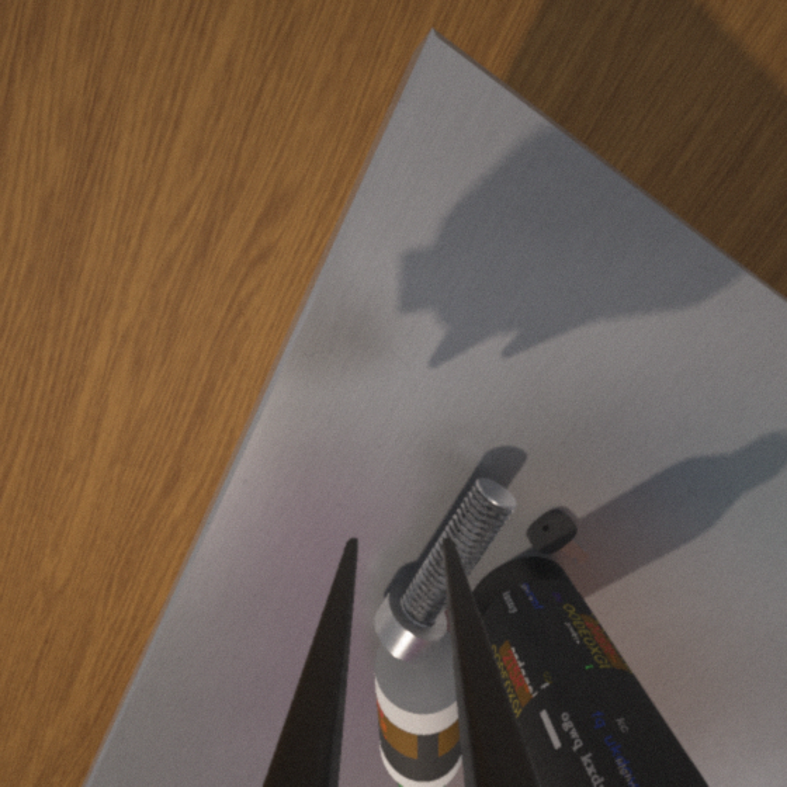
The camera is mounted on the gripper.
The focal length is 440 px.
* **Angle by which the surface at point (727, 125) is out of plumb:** 90 deg
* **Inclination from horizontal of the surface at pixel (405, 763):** 33 deg
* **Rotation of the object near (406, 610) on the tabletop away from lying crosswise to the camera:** 63 deg
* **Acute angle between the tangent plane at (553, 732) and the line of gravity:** 0 deg
